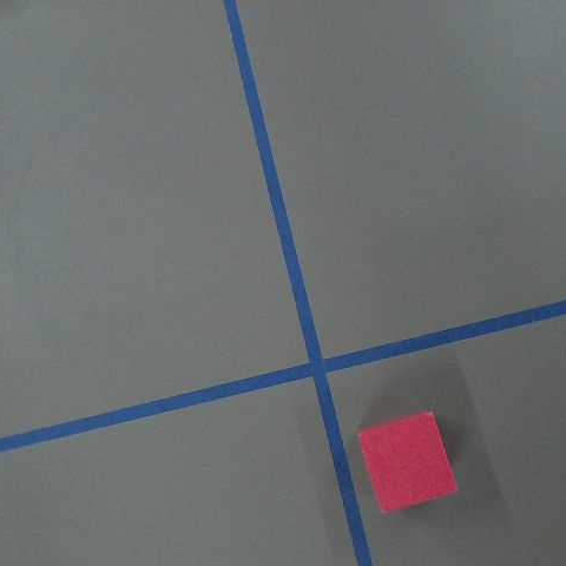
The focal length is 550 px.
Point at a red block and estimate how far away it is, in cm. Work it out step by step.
Pixel: (405, 451)
Endpoints: (395, 421), (419, 501)
Size in pixels = sqrt((419 - 395)^2 + (501 - 421)^2) = 84 px
True size: about 5.0 cm
Depth = focal length * true size / size in pixels = 550 * 5.0 / 84 = 32.7 cm
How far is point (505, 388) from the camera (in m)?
0.392
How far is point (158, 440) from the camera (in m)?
0.409
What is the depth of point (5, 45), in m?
0.482
